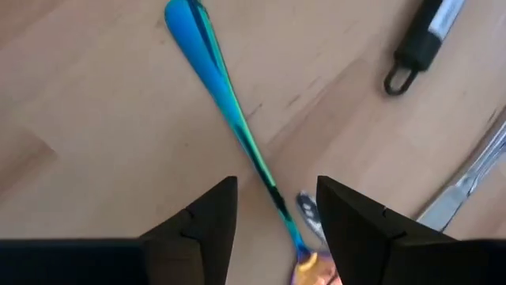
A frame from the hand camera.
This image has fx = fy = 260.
<question>Side offset from my fingertips to the slim iridescent blue utensil @ (186,18), in cm? Just the number. Count right as positive.</question>
<answer>-4</answer>
<question>As viewed from the wrist camera, by how much is the slim iridescent blue utensil @ (186,18) above or below the gripper's line, in cm? Just the number. Count down as positive.</question>
<answer>-7</answer>
<question>How far must you still advance to be level with the slim iridescent blue utensil @ (186,18), in cm? Just the number.</question>
<answer>3</answer>
